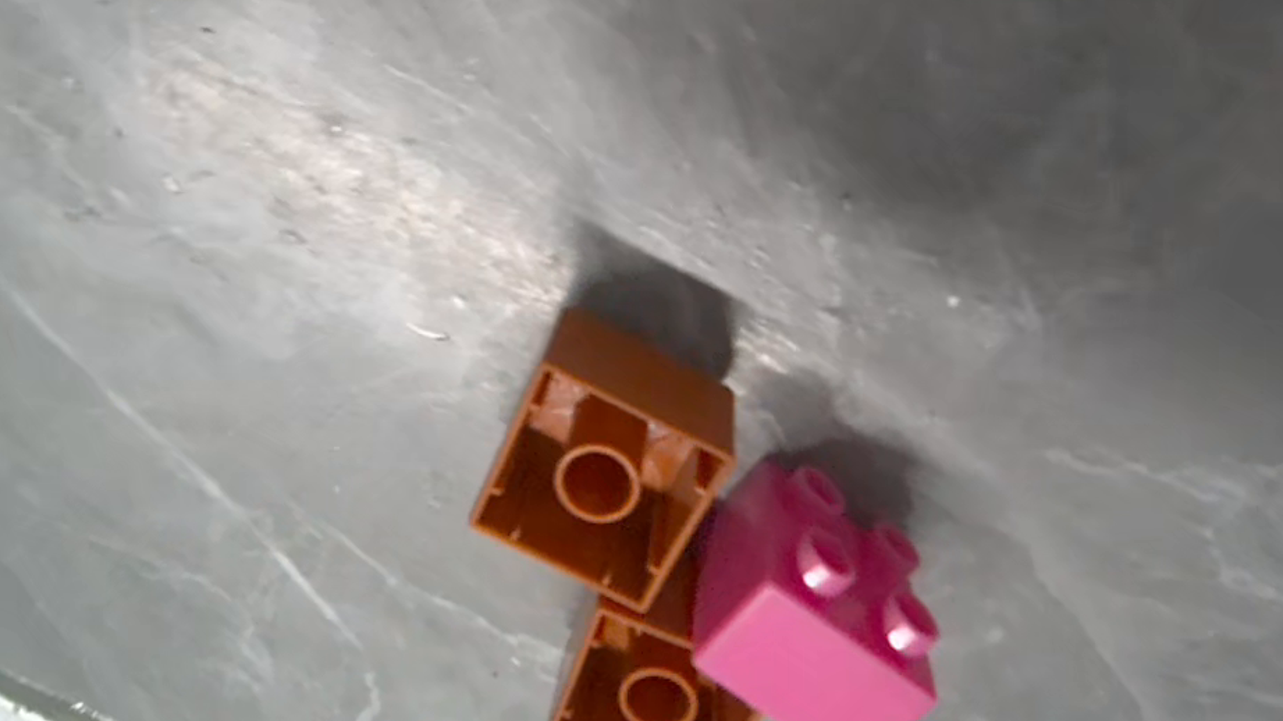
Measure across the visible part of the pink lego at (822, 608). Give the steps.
Real span ≈ 3.3 cm
Edges: (757, 709), (877, 526)
Span in the image = sqrt((877 - 757)^2 + (709 - 526)^2) = 219 px
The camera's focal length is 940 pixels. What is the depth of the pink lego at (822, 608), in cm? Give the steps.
Distance from the camera = focal length * real span / span in the image = 940 * 3.3 / 219 = 14.2 cm
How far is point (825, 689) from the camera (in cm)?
14.0
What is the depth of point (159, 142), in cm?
15.9
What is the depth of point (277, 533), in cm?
18.6
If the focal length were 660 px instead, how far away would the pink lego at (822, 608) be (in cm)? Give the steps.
Distance from the camera = focal length * real span / span in the image = 660 * 3.3 / 219 = 9.9 cm
